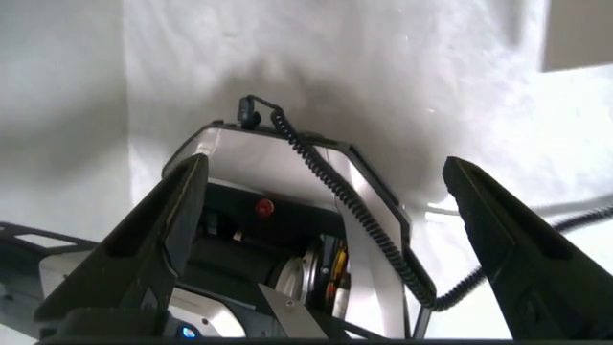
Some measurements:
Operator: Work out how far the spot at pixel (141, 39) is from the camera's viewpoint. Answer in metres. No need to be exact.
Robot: Estimated at 0.71 metres.
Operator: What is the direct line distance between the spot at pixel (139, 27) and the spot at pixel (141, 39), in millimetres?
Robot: It's about 26 millimetres.
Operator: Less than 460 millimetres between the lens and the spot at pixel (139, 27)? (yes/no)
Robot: No.
